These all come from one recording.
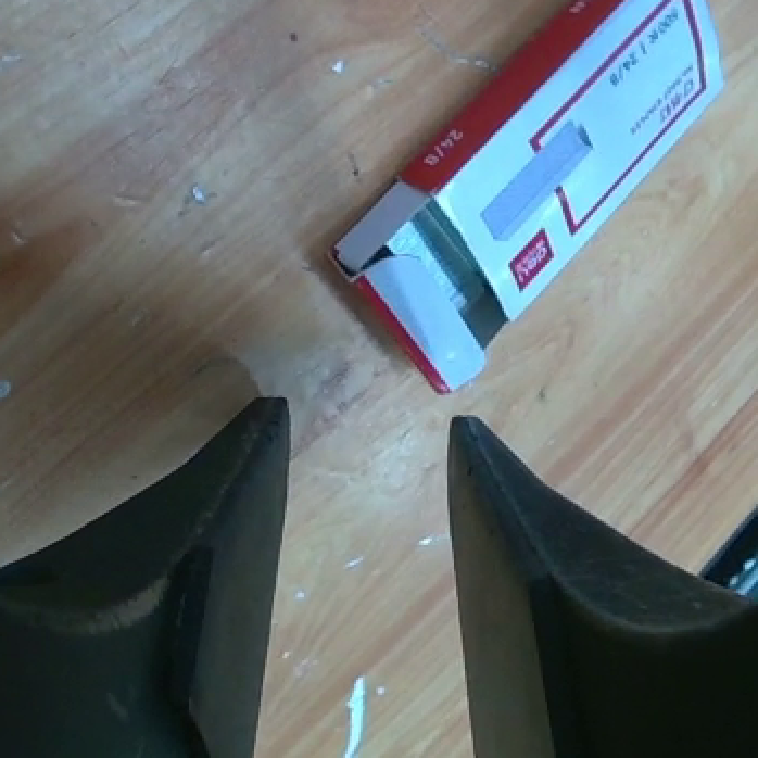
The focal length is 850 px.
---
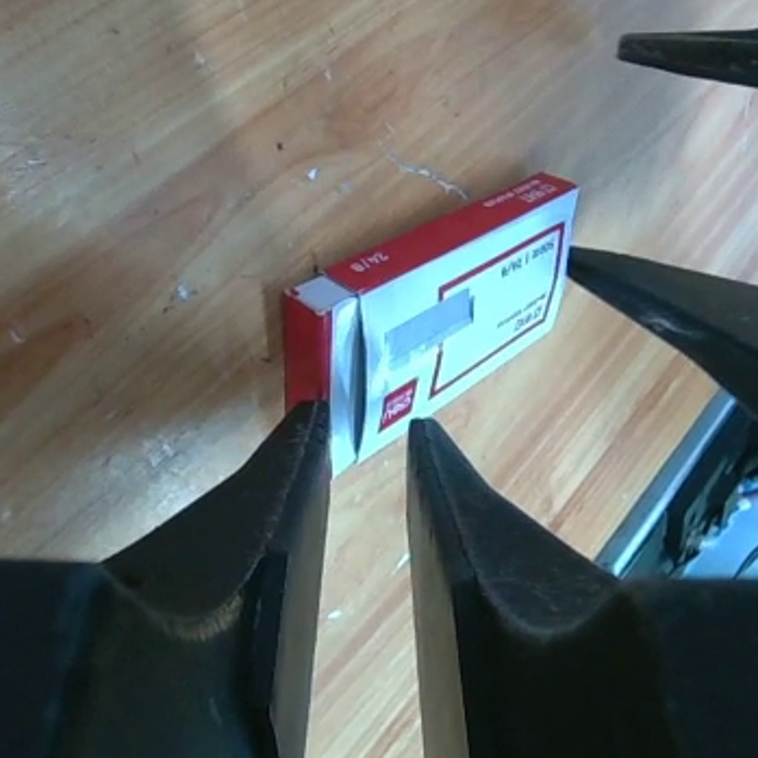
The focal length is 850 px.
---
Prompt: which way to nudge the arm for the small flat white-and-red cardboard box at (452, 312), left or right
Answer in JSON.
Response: {"estimate": "right"}

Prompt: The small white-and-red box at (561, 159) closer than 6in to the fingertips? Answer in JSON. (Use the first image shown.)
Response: {"estimate": true}

